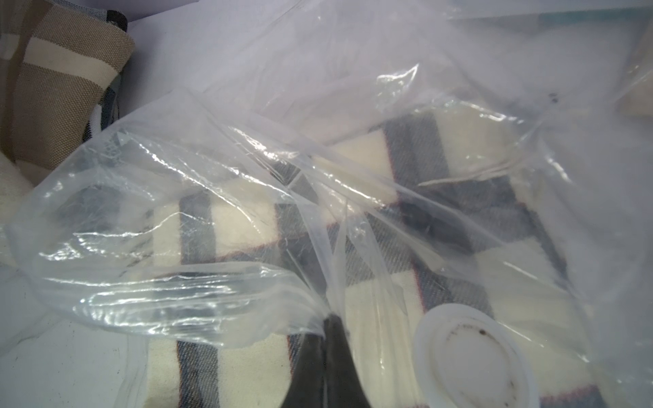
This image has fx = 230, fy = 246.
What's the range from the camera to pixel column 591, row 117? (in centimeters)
18.9
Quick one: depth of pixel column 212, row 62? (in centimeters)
33.7
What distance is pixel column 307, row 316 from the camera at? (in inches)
7.6
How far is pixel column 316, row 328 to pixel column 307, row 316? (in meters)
0.111
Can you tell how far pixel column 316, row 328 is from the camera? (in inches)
3.6
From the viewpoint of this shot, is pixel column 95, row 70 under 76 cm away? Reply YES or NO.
YES
